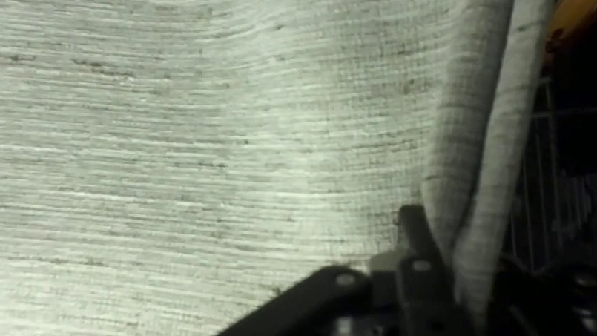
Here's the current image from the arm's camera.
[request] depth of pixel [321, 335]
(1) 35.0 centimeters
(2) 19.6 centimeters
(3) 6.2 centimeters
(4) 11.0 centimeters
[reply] (4)
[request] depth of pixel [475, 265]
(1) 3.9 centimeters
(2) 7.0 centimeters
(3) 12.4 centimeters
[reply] (3)
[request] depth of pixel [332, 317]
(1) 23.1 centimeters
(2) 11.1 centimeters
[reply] (2)
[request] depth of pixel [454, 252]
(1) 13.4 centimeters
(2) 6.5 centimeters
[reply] (1)
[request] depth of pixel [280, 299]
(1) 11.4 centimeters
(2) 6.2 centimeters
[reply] (1)
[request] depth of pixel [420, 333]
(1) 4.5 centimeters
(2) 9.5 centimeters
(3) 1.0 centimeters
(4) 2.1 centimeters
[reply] (2)
